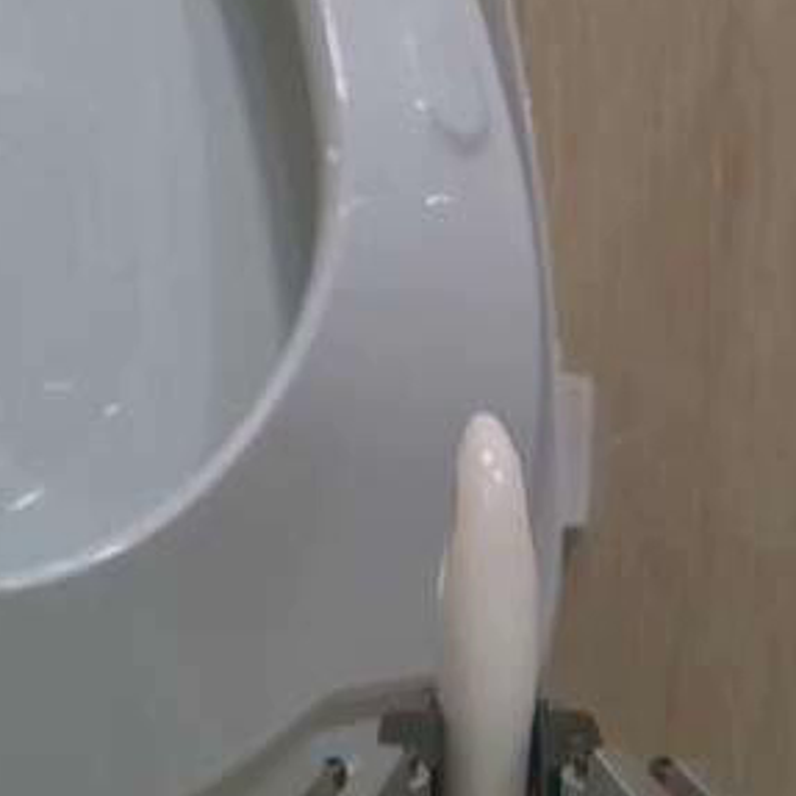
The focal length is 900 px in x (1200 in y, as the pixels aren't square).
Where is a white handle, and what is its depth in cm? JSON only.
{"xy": [483, 583], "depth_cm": 18.5}
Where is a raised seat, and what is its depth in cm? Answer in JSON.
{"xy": [403, 334], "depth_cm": 28.2}
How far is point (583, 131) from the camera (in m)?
0.740
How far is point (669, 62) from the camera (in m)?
0.675
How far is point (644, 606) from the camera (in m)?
0.674
